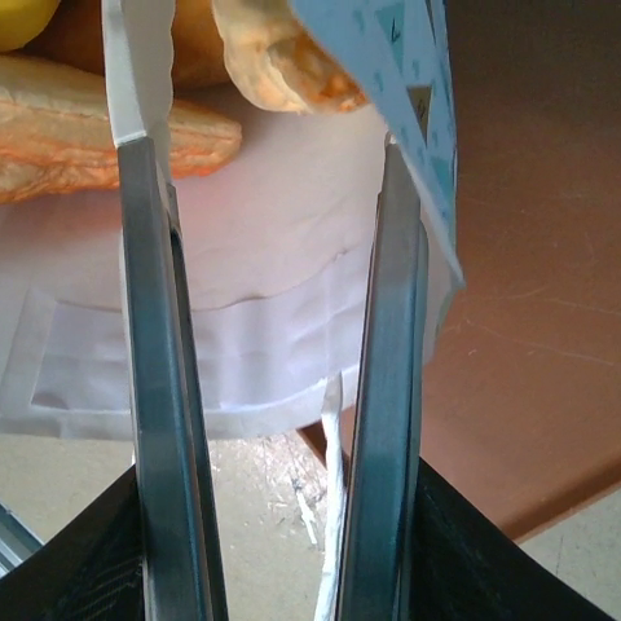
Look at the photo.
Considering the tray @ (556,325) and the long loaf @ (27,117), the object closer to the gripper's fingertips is the long loaf.
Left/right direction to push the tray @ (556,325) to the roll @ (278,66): left.
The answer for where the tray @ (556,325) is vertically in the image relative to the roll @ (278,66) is down.
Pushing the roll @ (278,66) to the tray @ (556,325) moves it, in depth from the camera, farther
